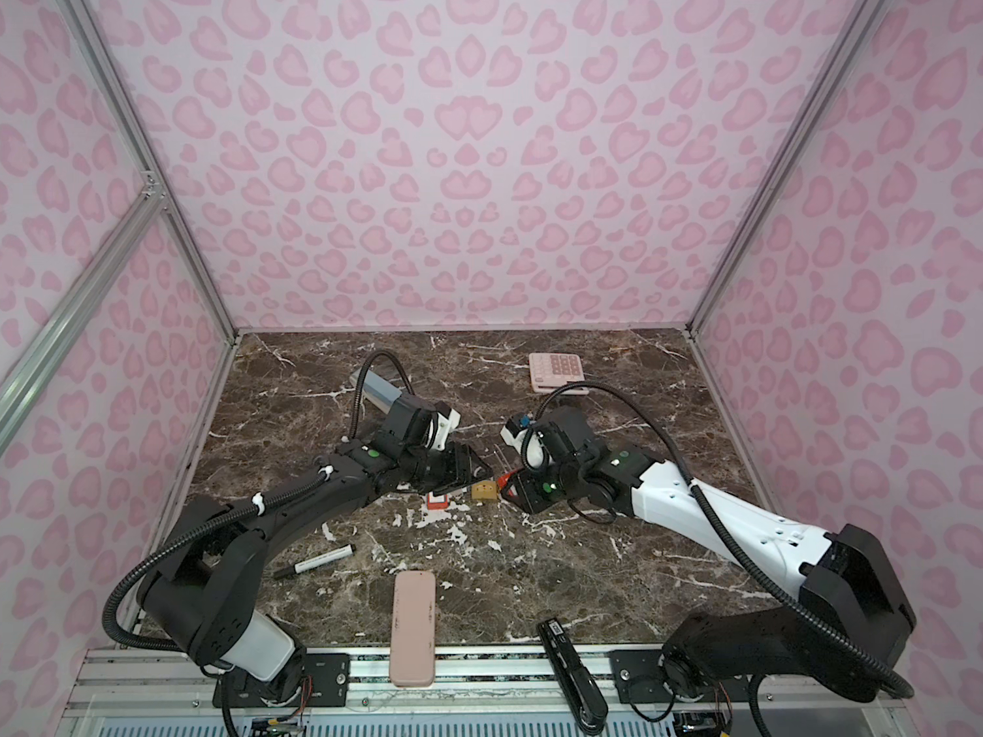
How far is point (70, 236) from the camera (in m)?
0.76
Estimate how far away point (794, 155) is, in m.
0.90
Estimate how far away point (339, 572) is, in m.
0.86
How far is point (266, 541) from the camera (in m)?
0.47
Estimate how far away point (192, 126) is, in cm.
88.7
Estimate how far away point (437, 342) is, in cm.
121.0
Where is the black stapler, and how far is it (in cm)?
(581, 689), 69.6 cm
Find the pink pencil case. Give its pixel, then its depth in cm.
(413, 589), 81.8 cm
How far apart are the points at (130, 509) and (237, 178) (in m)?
0.66
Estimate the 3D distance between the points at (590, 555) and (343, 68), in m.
0.95
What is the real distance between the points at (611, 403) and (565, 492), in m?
0.45
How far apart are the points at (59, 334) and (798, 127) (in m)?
1.25
